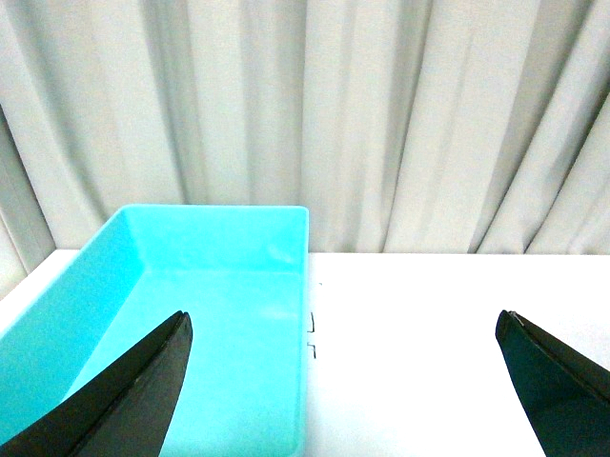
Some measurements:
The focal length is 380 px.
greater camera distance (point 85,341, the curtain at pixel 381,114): The curtain at pixel 381,114
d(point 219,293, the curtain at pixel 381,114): 12 inches
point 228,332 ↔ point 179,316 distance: 14 inches
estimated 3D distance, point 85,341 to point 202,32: 14 inches
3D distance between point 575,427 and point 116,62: 19 inches
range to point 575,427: 3 inches
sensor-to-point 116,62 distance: 16 inches
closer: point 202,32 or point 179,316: Point 179,316
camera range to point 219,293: 19 inches
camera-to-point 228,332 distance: 17 inches
